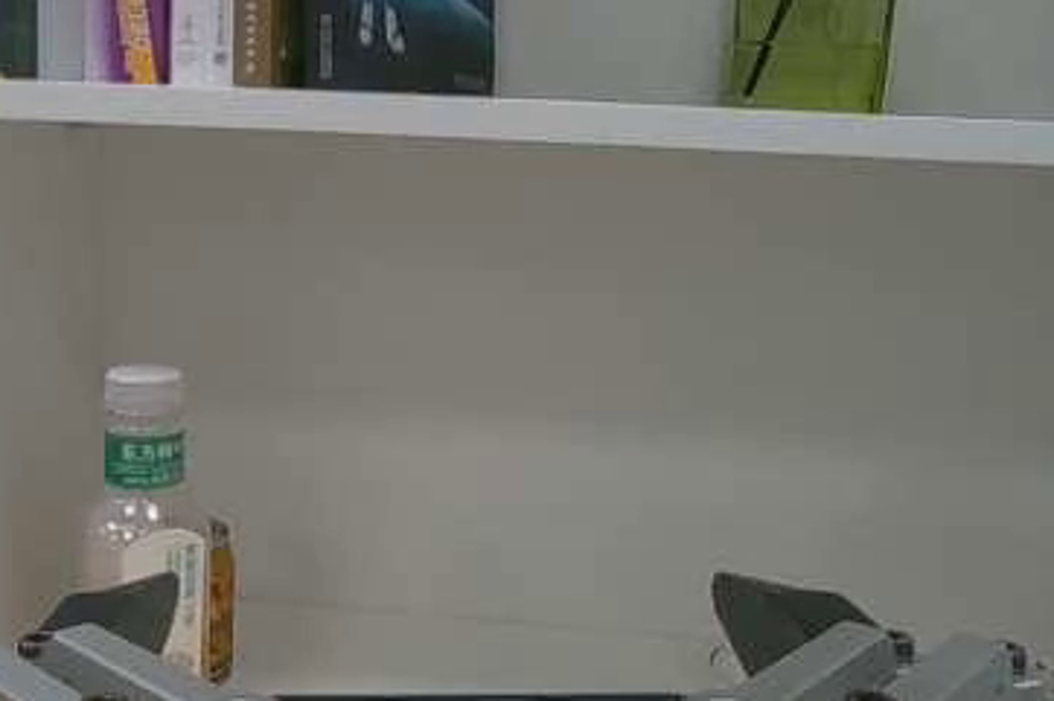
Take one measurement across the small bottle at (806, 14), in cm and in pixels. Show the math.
Actual size ~ 8.9 cm
Edge pixels: (737, 8), (893, 23)
Size in the image = sqrt((893 - 737)**2 + (23 - 8)**2) = 157 px
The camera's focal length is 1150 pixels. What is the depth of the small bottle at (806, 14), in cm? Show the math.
Distance from the camera = focal length * actual size / size in the image = 1150 * 8.9 / 157 = 65.2 cm
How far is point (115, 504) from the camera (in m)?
0.523
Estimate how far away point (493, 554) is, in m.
0.782
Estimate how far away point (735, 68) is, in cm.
67.8
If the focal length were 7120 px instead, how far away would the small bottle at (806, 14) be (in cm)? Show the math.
Distance from the camera = focal length * actual size / size in the image = 7120 * 8.9 / 157 = 403.6 cm
